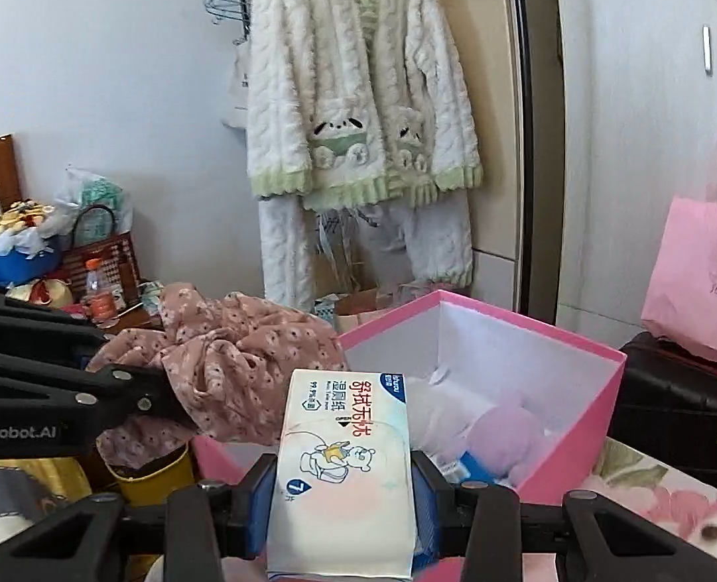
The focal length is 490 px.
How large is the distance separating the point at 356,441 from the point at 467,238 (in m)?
1.239

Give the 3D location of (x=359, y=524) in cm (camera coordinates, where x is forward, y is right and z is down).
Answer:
(11.5, 0.0, 5.9)

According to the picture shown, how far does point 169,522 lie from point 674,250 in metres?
0.932

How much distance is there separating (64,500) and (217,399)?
0.928 meters

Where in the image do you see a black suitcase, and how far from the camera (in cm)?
(692, 408), 69.2 cm

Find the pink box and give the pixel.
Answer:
(579, 415)

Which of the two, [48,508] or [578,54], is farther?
[578,54]

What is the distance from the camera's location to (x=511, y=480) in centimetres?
37.3

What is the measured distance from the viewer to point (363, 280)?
174.5 cm

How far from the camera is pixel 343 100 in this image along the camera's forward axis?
0.983m

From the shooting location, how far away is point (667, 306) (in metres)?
0.768

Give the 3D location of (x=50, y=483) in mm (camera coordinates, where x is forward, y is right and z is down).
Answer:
(816, -635, 377)

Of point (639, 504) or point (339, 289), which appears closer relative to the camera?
point (639, 504)

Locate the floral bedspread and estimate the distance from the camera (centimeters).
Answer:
[658, 494], 34.8 centimeters

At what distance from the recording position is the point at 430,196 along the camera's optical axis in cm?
117.8

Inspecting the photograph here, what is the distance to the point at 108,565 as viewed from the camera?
62mm

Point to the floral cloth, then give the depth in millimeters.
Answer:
[227, 368], 174 millimeters

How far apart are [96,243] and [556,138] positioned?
1.287 metres

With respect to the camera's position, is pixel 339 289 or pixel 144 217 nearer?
pixel 144 217

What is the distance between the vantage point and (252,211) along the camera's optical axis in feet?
5.350

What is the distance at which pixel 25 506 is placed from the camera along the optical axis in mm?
672
